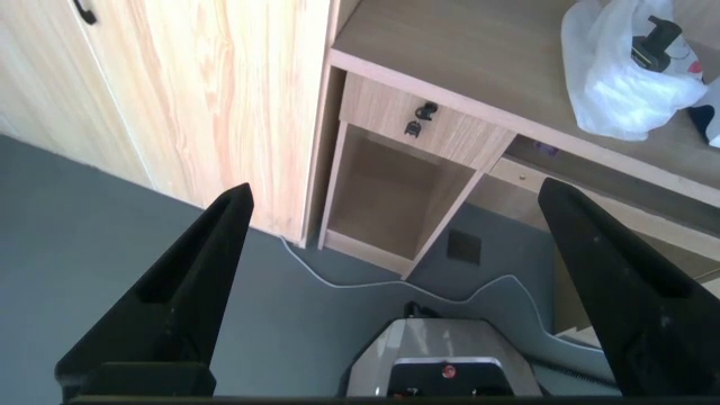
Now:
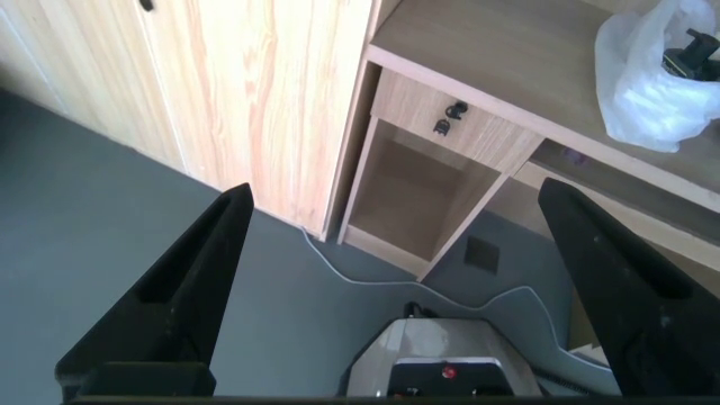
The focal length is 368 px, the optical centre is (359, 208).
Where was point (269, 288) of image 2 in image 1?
[251, 301]
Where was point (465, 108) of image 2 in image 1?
[434, 109]
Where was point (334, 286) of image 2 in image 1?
[318, 293]
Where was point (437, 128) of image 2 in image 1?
[408, 130]
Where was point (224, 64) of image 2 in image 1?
[181, 76]
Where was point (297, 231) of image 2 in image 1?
[276, 239]
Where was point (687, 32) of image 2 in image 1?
[649, 19]
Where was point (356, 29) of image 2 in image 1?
[315, 34]
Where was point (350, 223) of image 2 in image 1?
[329, 228]
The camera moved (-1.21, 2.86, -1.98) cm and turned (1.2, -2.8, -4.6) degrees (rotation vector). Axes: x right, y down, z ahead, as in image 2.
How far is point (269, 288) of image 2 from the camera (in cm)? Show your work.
In image 1: (251, 301)
Lens distortion: small
With the camera's turn undone = (251, 301) rotated by (-1.2, 2.8, 4.6) degrees = (262, 300)
Disparity in y = 300 − 288 = 12 px
Pixels from centre = 300 − 208 = 92 px
Depth = (focal length × move down − pixels from centre × move ahead) / disparity = (368 × 2.86 − 92 × (-1.98)) / 12 = (1052.48 − (-182.16)) / 12 = 1234.64 / 12 = 102.9 cm
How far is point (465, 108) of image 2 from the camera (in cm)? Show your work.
In image 1: (434, 109)
Lens distortion: small
With the camera's turn undone = (434, 109) rotated by (-1.2, 2.8, 4.6) degrees = (460, 123)
Disparity in y = 123 − 108 = 15 px
Pixels from centre = 123 − 208 = -85 px
Depth = (focal length × move down − pixels from centre × move ahead) / disparity = (368 × 2.86 − (-85) × (-1.98)) / 15 = (1052.48 − 168.3) / 15 = 884.18 / 15 = 58.9 cm
